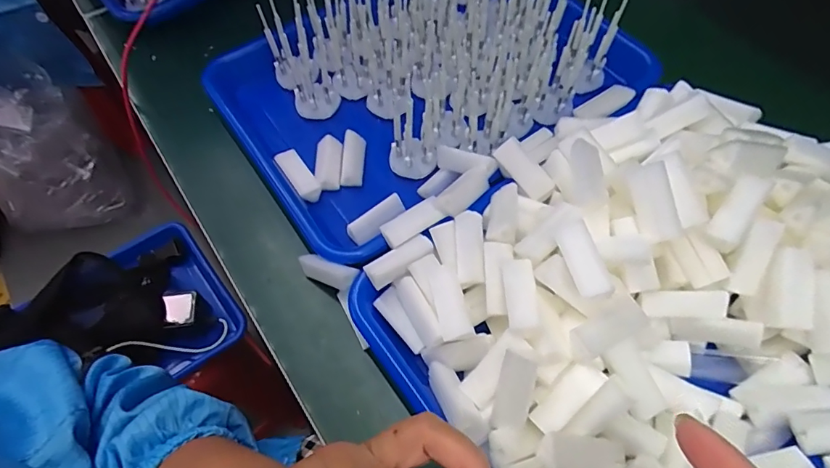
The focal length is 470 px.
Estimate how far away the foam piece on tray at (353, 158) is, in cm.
38.6
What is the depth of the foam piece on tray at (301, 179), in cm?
37.3
